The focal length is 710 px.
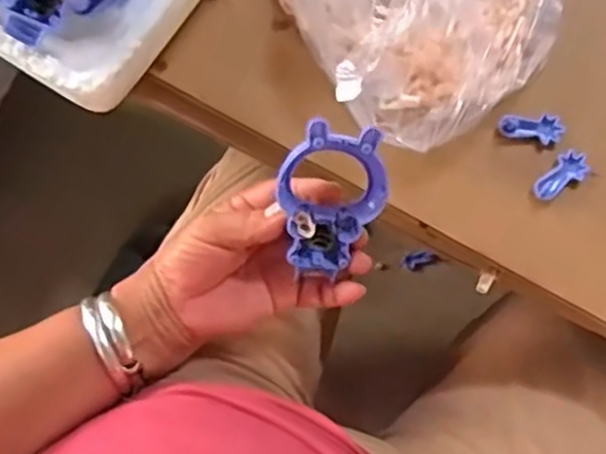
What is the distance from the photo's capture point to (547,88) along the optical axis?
1.516 feet

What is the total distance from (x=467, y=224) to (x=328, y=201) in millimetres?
91

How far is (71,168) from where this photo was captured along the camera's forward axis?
92.1 centimetres

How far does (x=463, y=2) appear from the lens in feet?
1.398

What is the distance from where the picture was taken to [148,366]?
410 mm

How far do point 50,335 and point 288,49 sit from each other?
23.5 cm

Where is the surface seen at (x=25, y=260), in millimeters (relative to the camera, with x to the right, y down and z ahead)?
(-377, 46, 959)

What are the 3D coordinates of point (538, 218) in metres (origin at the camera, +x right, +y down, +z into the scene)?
(0.147, -0.005, 0.443)

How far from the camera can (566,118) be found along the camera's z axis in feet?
1.499

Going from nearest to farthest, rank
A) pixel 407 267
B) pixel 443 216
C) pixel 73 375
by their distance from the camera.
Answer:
1. pixel 73 375
2. pixel 443 216
3. pixel 407 267

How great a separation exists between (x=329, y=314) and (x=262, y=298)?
5.86 inches

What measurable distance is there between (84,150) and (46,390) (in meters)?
0.594

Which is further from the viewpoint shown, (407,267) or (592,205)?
(407,267)

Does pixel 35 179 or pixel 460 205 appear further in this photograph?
pixel 35 179

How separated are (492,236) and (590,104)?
111 millimetres

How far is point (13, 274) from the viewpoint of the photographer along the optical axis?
3.104 feet

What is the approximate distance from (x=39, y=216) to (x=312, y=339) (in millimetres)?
570

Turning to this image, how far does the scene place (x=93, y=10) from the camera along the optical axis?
0.431 meters

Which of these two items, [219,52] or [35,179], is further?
[35,179]

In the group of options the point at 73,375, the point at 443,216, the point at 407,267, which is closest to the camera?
the point at 73,375

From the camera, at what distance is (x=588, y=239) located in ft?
1.445

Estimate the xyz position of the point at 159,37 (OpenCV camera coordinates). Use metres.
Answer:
(-0.089, -0.118, 0.440)

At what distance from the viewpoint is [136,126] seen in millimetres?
936
